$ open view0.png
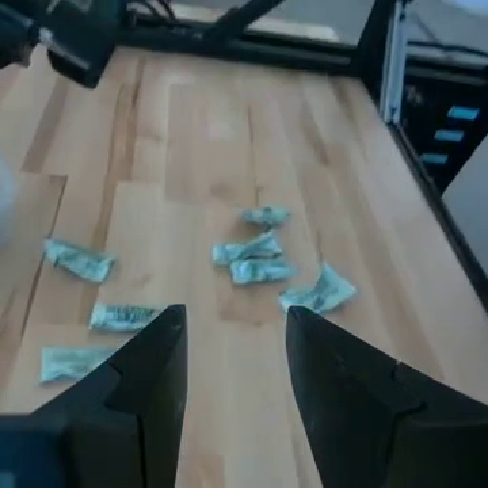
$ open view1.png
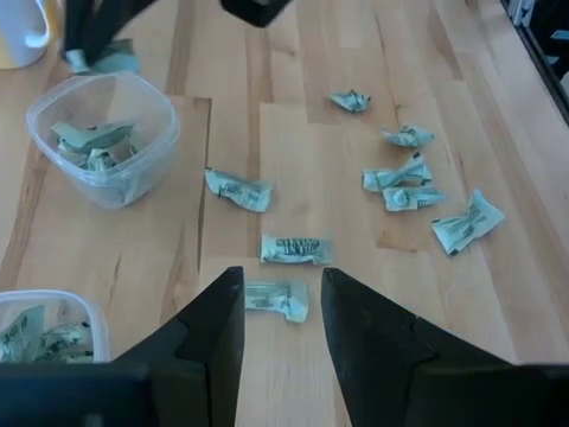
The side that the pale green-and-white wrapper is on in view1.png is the right.
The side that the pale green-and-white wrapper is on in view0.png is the left.
